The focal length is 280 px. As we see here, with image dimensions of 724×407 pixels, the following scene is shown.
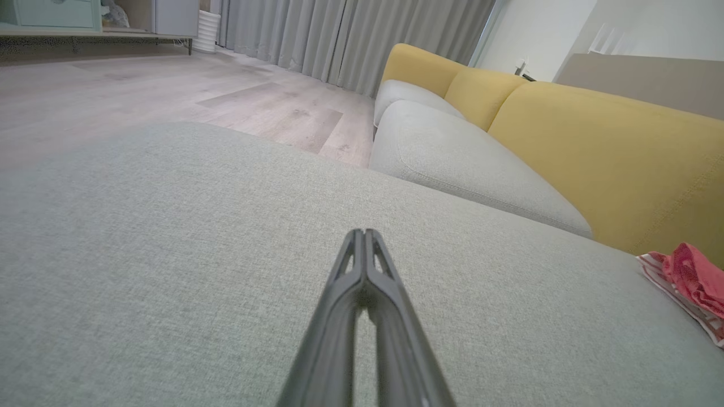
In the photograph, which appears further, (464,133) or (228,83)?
(228,83)

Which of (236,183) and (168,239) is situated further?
(236,183)

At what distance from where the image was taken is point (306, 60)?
129.26 inches

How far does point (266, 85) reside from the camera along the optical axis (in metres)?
2.287

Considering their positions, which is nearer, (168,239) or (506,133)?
(168,239)

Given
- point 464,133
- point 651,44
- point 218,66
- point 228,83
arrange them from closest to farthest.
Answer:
point 464,133 → point 651,44 → point 228,83 → point 218,66

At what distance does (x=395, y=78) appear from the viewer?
264.5 centimetres

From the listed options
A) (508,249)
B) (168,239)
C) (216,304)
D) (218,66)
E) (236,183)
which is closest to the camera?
(216,304)

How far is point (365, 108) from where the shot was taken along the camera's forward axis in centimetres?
273.0

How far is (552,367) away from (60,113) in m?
1.560

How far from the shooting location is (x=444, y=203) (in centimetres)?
39.2

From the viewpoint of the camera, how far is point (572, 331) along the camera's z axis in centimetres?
23.1

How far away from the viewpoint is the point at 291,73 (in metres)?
3.124

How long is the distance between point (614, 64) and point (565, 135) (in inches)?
25.46

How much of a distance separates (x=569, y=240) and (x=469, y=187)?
0.787 ft

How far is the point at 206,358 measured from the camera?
140 millimetres

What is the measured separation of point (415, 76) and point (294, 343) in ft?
9.345

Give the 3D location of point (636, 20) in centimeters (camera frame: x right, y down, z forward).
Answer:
(150.3, -107.4, 139.5)

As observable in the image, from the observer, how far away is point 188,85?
166.1 centimetres

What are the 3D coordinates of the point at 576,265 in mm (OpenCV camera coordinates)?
(267, 63, 336)

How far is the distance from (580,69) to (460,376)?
1.896m

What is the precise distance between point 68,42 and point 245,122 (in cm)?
143.4

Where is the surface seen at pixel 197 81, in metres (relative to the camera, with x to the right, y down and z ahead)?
(-1.091, -0.897, 1.799)
